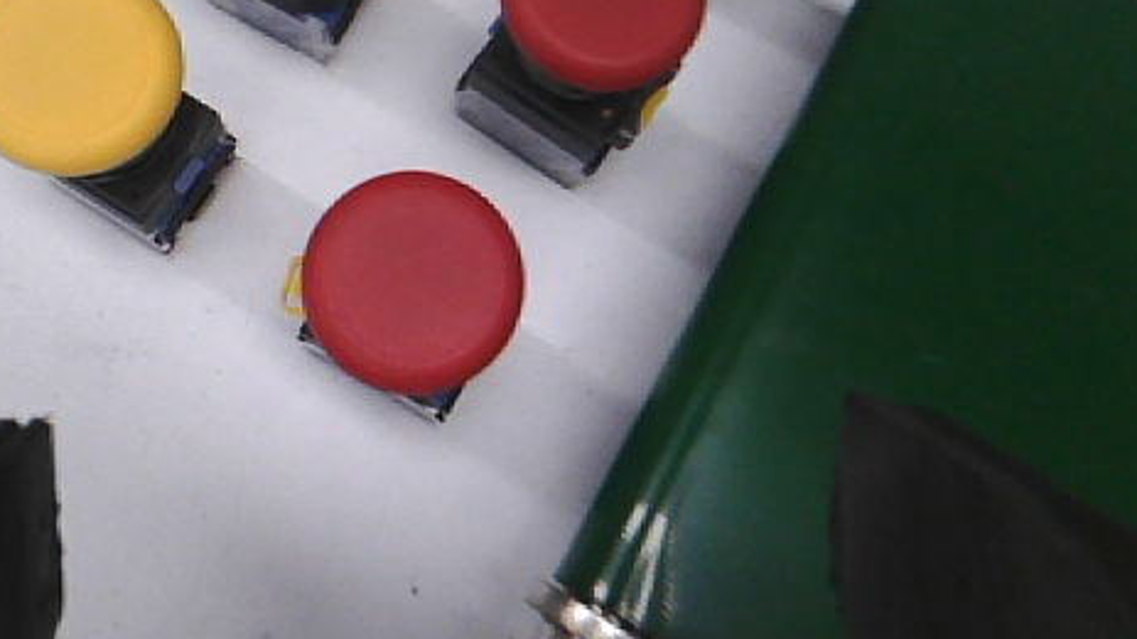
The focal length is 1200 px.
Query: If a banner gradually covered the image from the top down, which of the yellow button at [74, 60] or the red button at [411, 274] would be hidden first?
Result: The yellow button.
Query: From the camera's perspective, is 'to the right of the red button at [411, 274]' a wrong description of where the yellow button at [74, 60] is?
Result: Yes.
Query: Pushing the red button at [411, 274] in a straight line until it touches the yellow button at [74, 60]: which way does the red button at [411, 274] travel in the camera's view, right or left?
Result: Left.
